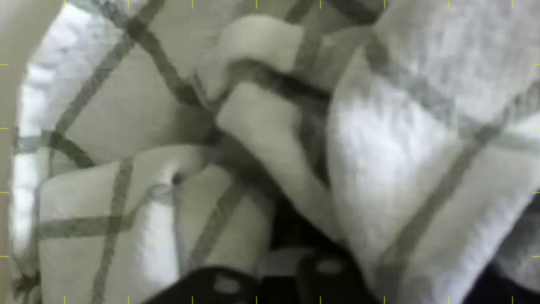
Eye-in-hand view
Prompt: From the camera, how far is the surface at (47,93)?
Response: 0.172 m

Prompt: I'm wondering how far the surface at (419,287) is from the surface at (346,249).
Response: 0.019 m

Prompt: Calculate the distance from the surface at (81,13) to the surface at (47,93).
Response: 0.022 m

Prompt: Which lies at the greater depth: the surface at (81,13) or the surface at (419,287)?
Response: the surface at (81,13)

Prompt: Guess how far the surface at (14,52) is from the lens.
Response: 0.187 m

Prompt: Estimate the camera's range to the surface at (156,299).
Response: 0.116 m

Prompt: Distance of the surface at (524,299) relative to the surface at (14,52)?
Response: 0.138 m

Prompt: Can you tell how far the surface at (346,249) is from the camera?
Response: 0.136 m

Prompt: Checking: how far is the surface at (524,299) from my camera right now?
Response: 0.124 m

